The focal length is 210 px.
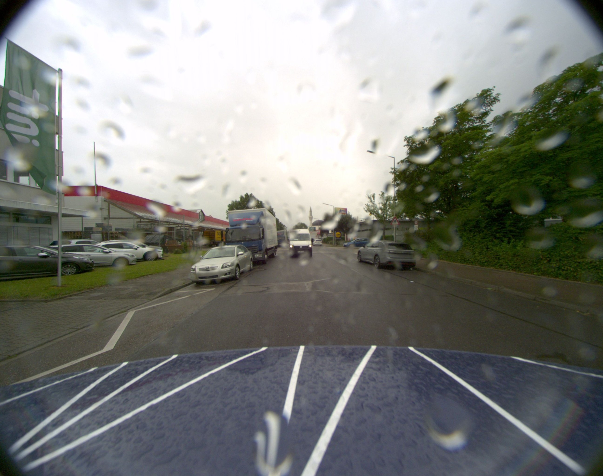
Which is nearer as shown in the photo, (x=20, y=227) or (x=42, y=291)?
(x=42, y=291)

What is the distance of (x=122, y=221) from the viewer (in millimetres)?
31759

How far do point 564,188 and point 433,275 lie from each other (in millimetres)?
6187

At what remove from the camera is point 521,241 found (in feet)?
29.6

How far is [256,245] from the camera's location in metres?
12.7

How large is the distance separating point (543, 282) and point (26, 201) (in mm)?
30655

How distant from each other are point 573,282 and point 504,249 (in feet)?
8.11

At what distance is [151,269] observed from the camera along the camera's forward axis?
37.9 feet

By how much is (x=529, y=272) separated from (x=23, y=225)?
30.5 meters

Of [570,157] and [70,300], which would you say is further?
[570,157]

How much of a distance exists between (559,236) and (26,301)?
16.1 meters

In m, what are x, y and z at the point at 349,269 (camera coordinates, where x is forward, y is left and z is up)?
(11.58, -2.58, -1.56)

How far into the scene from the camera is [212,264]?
26.2 feet

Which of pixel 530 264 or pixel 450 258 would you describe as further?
pixel 450 258

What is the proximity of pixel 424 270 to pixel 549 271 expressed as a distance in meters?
4.19

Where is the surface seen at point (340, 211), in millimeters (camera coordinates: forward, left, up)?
(47576, -8445, 6398)

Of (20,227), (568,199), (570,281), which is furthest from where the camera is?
(20,227)

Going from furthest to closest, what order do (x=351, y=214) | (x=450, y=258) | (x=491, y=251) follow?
(x=351, y=214)
(x=450, y=258)
(x=491, y=251)

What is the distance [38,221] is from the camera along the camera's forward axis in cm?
1787

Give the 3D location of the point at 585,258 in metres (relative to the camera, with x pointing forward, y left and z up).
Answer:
(6.35, -8.47, -0.54)

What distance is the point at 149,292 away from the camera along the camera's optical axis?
723cm

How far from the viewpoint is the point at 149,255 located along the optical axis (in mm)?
15474

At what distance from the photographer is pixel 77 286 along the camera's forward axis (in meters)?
7.55
